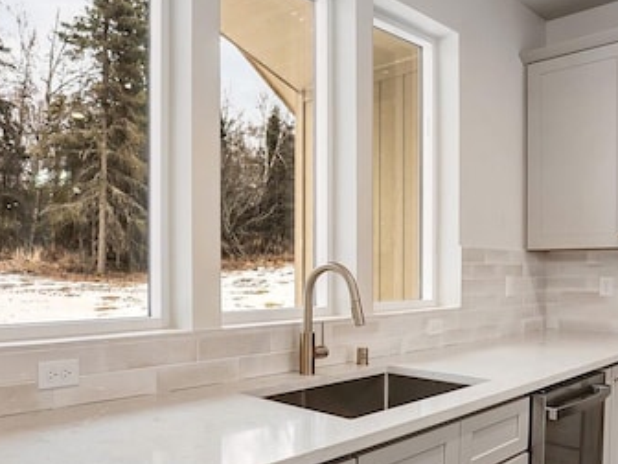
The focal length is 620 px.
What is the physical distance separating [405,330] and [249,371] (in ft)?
2.88

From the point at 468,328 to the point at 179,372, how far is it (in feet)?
5.63

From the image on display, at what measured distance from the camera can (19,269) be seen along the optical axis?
1.53 meters

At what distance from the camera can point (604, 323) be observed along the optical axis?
3607 millimetres

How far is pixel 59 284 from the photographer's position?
162cm

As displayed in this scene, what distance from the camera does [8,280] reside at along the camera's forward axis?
151 cm

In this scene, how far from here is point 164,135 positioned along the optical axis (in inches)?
73.9

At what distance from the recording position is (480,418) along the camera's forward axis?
5.95 feet

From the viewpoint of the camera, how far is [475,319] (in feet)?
10.2

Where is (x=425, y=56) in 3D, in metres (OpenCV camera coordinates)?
(0.54, -0.83, 3.07)

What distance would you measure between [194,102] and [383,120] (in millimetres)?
1222

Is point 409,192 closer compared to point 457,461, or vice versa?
point 457,461

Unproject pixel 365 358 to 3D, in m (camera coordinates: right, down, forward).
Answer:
(0.20, 0.46, 2.29)

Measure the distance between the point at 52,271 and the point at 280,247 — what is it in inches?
36.3

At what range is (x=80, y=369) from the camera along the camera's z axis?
1512 millimetres

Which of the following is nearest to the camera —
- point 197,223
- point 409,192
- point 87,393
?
point 87,393

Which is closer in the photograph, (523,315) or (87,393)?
(87,393)

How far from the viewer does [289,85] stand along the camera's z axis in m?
2.42

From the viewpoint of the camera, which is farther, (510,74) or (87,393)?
(510,74)

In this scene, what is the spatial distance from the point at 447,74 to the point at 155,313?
6.36 ft

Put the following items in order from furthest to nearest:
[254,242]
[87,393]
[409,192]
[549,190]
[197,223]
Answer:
[549,190] → [409,192] → [254,242] → [197,223] → [87,393]

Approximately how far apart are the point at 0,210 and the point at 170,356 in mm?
613

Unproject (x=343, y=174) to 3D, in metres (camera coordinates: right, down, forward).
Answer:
(0.12, -0.22, 2.47)
